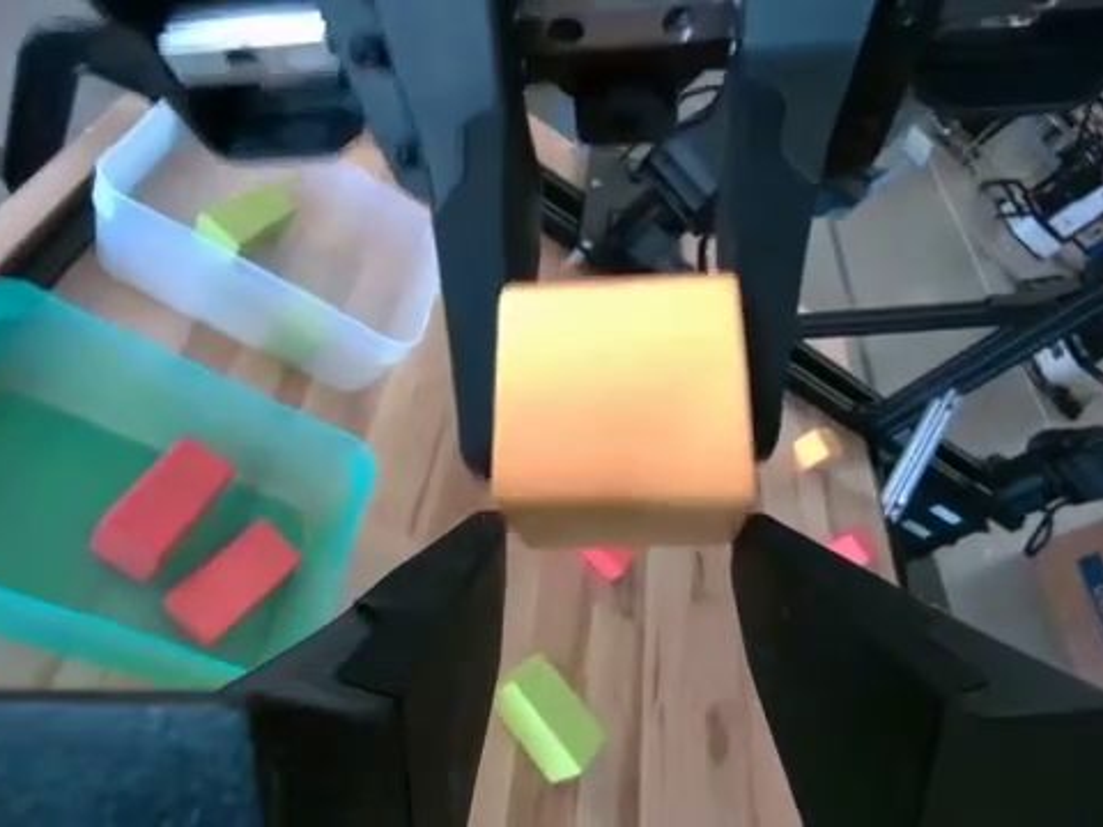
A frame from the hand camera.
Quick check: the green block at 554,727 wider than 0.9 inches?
Yes.
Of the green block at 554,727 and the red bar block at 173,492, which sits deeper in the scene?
The green block.
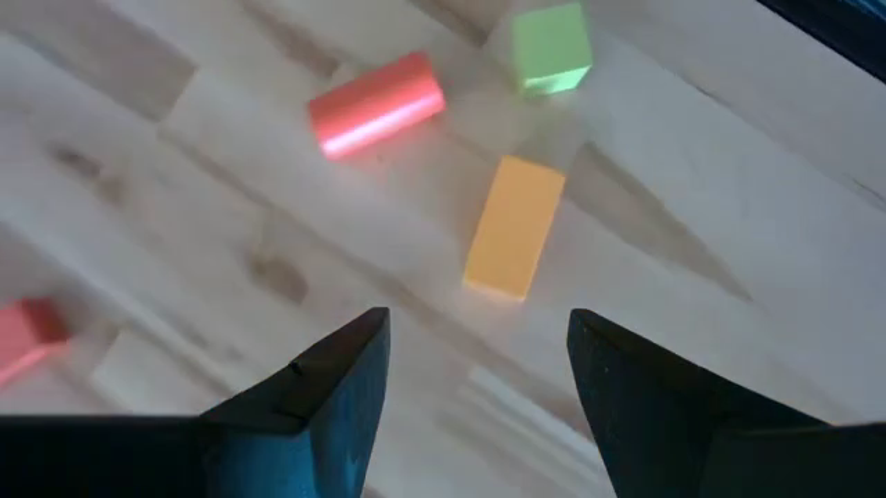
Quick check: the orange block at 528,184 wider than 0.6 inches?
Yes.
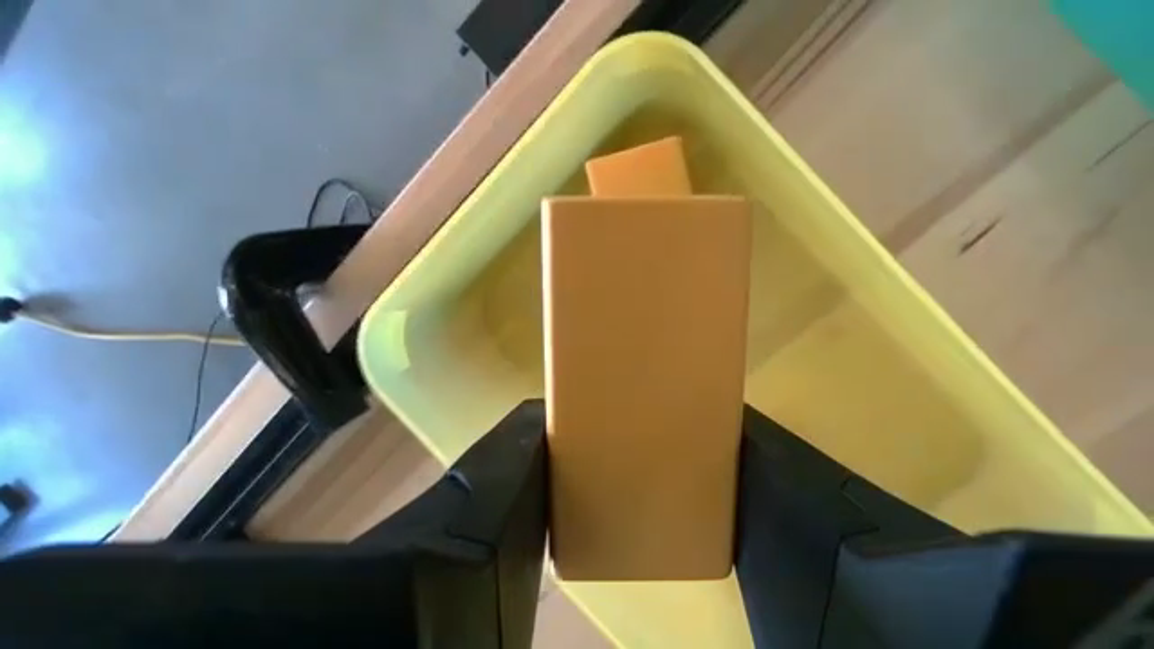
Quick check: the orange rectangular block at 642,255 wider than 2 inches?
No.
